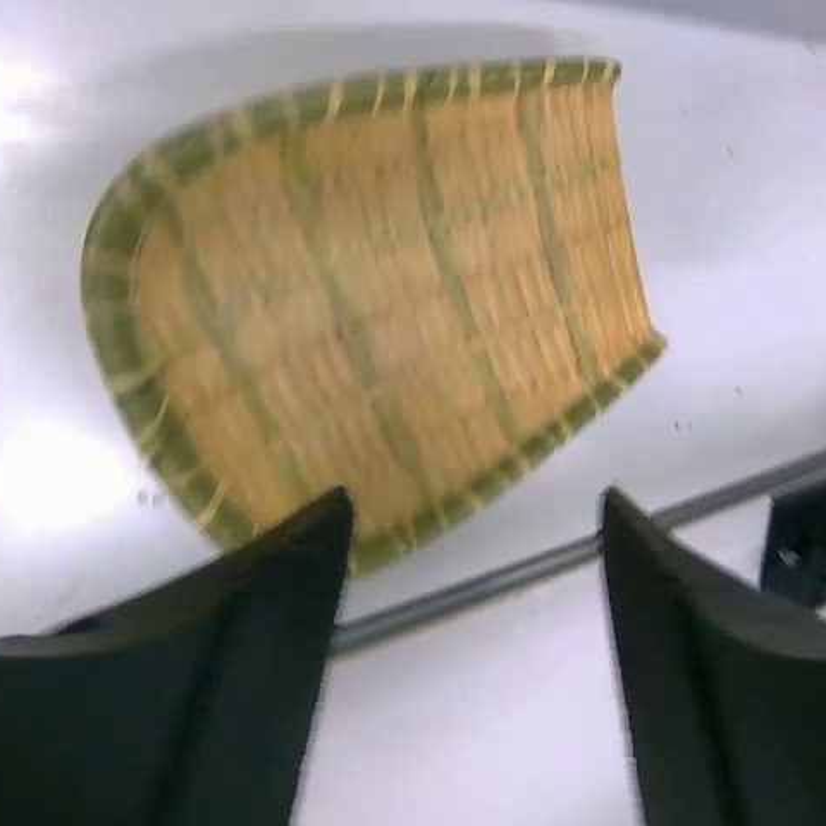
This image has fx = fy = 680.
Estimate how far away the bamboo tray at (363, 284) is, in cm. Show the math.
True size ≈ 16.5 cm
Edges: (334, 83), (411, 548)
Apparent size = √((411 − 334)² + (548 − 83)²) = 471 px
Distance from the camera = focal length × true size ÷ apparent size = 680 × 16.5 ÷ 471 = 23.8 cm
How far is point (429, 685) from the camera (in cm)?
33.3
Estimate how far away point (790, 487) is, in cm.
43.6
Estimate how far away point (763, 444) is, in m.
0.420
